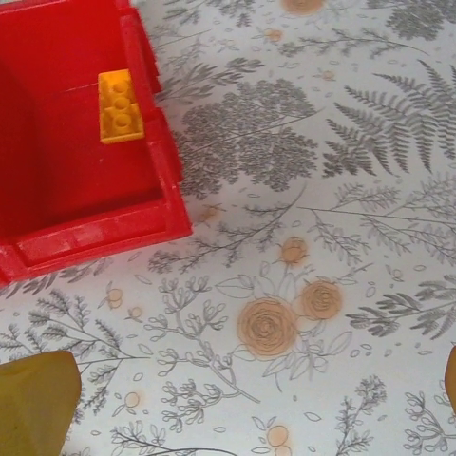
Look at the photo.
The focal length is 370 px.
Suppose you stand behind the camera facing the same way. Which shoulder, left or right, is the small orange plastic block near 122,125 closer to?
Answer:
left
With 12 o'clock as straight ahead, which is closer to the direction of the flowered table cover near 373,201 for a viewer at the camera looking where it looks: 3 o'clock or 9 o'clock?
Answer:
3 o'clock
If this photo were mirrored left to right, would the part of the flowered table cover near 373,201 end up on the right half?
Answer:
no
